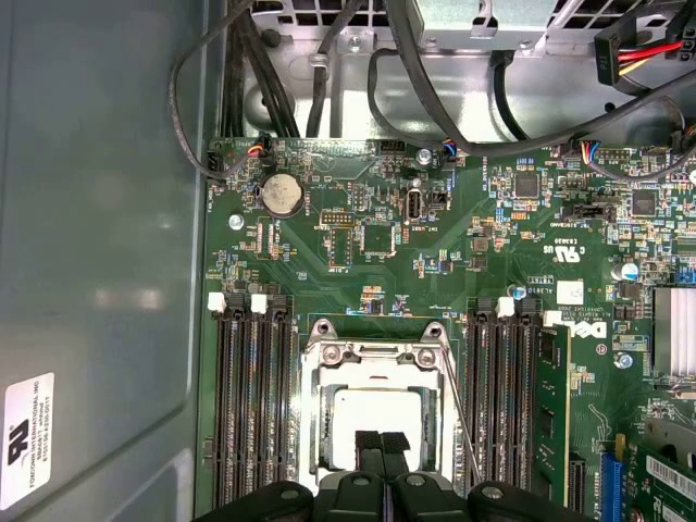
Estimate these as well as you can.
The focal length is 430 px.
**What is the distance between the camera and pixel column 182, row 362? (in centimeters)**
Close to 20.4 cm.

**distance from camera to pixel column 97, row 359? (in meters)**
The camera is 0.138 m from pixel column 97, row 359.

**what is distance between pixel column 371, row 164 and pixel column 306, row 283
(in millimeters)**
It comes to 69 mm.

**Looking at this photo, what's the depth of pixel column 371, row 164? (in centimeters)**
Around 21.9 cm.

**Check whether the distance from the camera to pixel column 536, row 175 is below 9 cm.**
no

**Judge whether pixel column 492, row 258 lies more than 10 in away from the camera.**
no

